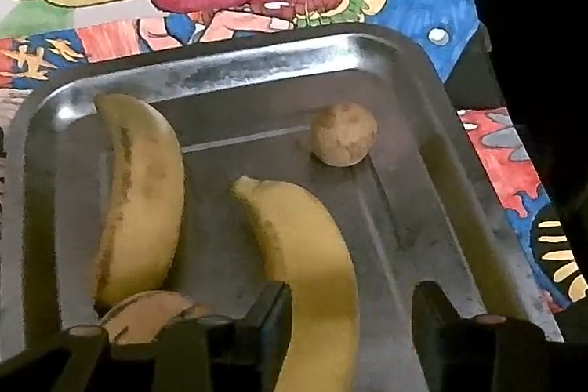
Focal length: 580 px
To keep the part of the metal tray at x=419, y=211 in view, which half of the photo should you cover, the left or right? left
If a crop mistakenly cut the part of the metal tray at x=419, y=211 out of the photo, which half was kept, left or right? left
